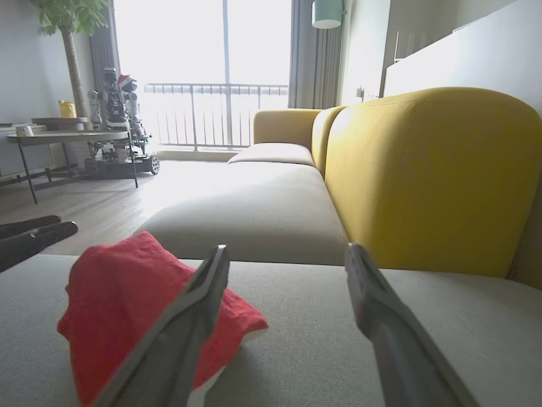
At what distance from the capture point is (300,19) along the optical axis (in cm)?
352.3

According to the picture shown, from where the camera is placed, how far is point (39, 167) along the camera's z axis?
8.366ft

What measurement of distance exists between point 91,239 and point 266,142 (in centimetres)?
188.7

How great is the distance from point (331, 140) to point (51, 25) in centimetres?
321.2

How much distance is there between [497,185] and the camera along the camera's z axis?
0.523 metres

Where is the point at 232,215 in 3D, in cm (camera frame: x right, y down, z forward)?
(-10.0, 3.1, 76.3)

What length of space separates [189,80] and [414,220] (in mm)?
4047

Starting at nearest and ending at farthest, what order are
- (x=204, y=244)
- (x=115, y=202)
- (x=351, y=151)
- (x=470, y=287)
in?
(x=470, y=287) → (x=204, y=244) → (x=351, y=151) → (x=115, y=202)

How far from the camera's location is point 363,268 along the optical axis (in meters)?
0.088

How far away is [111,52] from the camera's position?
3.703 m

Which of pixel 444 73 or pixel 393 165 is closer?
pixel 393 165

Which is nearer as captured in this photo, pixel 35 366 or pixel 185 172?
pixel 35 366

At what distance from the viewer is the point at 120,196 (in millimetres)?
2283

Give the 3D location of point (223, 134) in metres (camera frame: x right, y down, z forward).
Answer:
(-0.667, -0.954, 4.134)

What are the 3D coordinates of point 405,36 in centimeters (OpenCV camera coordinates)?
(75.6, -93.3, 163.9)

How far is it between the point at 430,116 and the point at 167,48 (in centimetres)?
416.9

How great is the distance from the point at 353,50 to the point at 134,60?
289.7cm

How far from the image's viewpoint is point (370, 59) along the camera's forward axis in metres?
2.033

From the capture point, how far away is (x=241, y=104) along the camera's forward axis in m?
4.007

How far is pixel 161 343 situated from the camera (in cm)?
6.7

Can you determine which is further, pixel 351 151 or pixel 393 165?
pixel 351 151

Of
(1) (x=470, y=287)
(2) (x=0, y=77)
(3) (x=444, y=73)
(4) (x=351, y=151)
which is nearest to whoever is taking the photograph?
(1) (x=470, y=287)

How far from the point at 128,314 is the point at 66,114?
11.091ft
